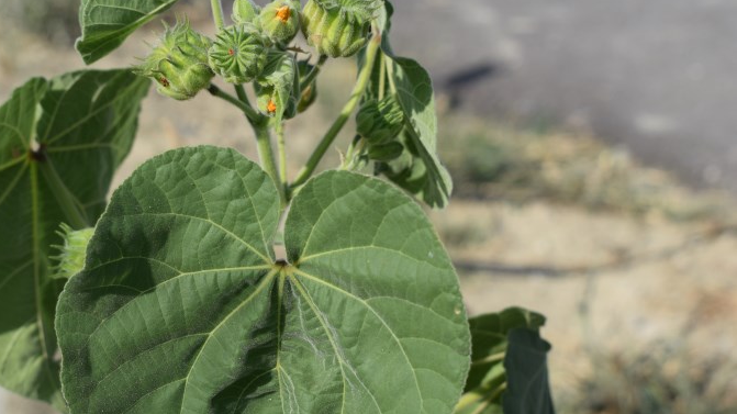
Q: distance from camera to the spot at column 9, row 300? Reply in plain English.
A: Somewhere near 17.6 in.
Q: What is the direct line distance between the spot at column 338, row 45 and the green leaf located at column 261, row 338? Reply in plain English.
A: Just about 3.1 in.
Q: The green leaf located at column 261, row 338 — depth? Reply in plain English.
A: The depth is 14.1 in.
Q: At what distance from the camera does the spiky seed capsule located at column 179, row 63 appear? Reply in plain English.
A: That's 14.5 in.
